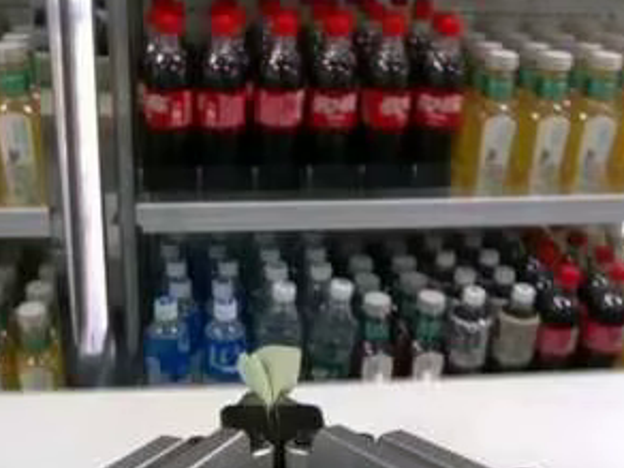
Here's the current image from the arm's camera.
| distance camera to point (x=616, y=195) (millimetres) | 1014 |
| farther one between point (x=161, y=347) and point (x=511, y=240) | point (x=511, y=240) |
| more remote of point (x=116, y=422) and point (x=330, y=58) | point (x=330, y=58) |
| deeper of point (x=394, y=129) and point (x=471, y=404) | point (x=394, y=129) |
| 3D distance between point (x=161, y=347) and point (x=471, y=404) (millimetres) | 635 |
